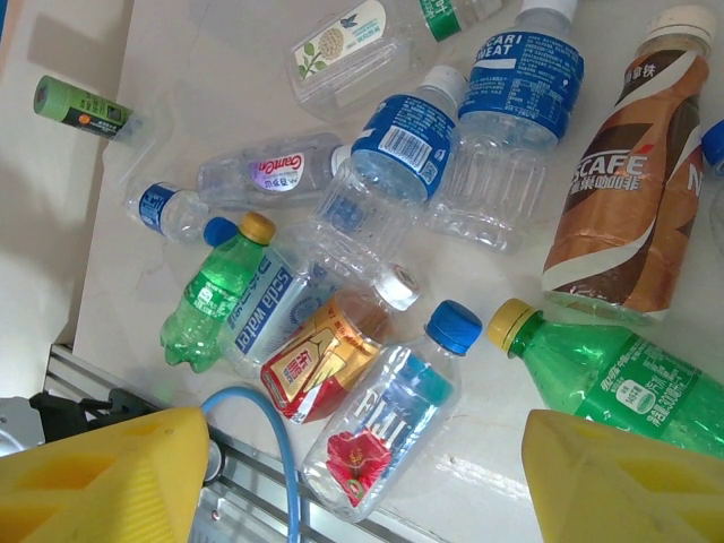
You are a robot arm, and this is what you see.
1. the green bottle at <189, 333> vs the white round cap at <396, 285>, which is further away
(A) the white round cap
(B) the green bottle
B
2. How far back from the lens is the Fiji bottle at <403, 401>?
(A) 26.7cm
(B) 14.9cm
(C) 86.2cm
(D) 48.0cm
A
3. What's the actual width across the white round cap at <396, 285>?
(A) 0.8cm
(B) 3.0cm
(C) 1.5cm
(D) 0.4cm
B
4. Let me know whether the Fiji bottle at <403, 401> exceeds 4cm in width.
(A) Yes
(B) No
A
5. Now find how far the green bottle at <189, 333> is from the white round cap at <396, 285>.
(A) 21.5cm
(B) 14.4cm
A
